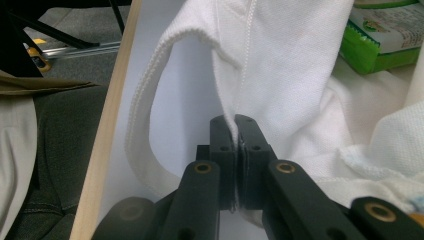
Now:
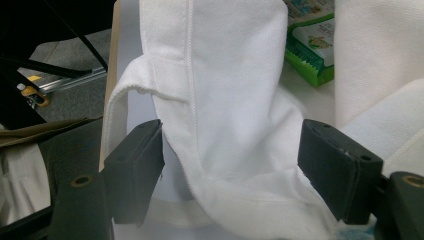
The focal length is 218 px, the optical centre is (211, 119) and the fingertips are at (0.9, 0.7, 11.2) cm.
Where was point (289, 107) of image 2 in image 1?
[332, 96]
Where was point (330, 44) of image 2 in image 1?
[387, 30]
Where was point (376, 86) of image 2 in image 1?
out of view
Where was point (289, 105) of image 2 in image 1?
[333, 93]
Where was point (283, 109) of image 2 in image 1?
[328, 98]
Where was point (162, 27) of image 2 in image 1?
out of view
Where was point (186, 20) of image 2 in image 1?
out of view
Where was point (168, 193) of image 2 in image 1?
[174, 163]
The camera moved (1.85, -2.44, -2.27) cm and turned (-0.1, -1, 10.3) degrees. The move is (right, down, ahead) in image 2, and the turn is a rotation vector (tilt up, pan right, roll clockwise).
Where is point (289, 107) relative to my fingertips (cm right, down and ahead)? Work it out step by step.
Same point in image 1: (332, 96)
Lens distortion: small
Without the rotation = (332, 96) rotated by (0.1, 1, -10.3) degrees = (331, 74)
Parallax in x = 331 - 289 = 42 px
Pixels from centre = 331 - 211 = 120 px
Depth = (focal length · move right - pixels from centre · move ahead) / parallax = (218 · 1.85 - 120 · (-2.27)) / 42 = (403.3 - (-272.4)) / 42 = 675.7 / 42 = 16.1 cm
Right of the camera = (x - centre x) · depth / focal length = (289 - 211) · 16.1 / 218 = 5.8 cm
Down from the camera = (y - centre y) · depth / focal length = (107 - 119) · 16.1 / 218 = -0.9 cm
Offset = (right, down, depth) - fingertips = (5.8, -0.9, 16.1) - (0.9, 0.7, 11.2) = (4.9, -1.6, 4.9) cm
Is that point where the fingertips would close? no
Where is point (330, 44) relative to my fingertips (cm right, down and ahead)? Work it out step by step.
Same point in image 1: (387, 30)
Lens distortion: small
Without the rotation = (387, 30) rotated by (0.1, 1, -10.3) degrees = (374, -2)
Parallax in y = -2 - 44 = -46 px
Pixels from centre = -2 - 119 = -121 px
Depth = (focal length · move down - pixels from centre · move ahead) / parallax = (218 · (-2.44) - (-121) · (-2.27)) / (-46) = (-531.92 - 274.67) / (-46) = -806.59 / (-46) = 17.5 cm
Right of the camera = (x - centre x) · depth / focal length = (330 - 211) · 17.5 / 218 = 9.6 cm
Down from the camera = (y - centre y) · depth / focal length = (44 - 119) · 17.5 / 218 = -6.0 cm
Offset = (right, down, depth) - fingertips = (9.6, -6.0, 17.5) - (0.9, 0.7, 11.2) = (8.7, -6.7, 6.3) cm
Is that point where the fingertips would close? no
